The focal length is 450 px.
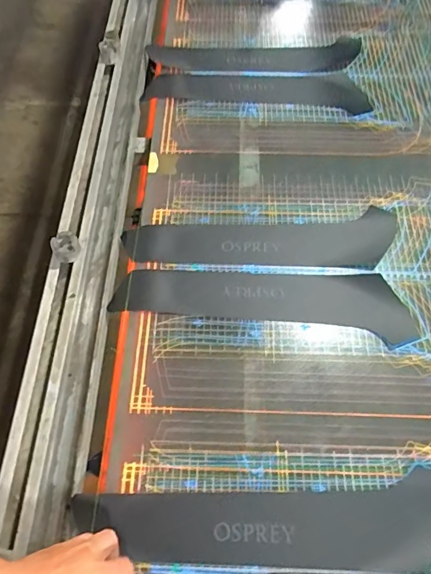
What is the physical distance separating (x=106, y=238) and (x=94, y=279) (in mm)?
78

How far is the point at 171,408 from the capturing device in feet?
1.946

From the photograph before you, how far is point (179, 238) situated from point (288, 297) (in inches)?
7.71

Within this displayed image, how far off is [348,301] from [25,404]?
1.524ft

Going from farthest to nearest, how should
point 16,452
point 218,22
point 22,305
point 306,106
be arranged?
point 22,305 > point 218,22 > point 306,106 > point 16,452

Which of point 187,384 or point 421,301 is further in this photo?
point 421,301

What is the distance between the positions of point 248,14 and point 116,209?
63.0 cm

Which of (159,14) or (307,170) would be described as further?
(159,14)

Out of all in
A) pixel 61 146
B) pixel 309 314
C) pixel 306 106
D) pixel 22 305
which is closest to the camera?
pixel 309 314

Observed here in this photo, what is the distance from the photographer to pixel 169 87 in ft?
3.054

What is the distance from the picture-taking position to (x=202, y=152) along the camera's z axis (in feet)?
2.691

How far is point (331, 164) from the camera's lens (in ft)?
2.635

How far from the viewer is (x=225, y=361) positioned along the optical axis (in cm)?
62.2

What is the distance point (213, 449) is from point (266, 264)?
0.287 m

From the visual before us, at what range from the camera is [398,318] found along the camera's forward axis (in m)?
0.654

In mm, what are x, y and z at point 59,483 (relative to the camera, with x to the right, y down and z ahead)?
(-189, 238, 547)

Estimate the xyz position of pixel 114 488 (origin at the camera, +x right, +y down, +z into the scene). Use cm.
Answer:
(-12.2, 24.3, 54.4)

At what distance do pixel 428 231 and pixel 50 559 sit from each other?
2.232 ft

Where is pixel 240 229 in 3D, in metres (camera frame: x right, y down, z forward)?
(0.041, -0.094, 0.732)

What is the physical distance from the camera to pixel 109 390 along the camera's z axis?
1.995 feet

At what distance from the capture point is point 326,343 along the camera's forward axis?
0.632 meters

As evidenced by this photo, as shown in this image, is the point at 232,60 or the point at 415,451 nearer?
the point at 415,451

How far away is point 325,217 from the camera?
742mm
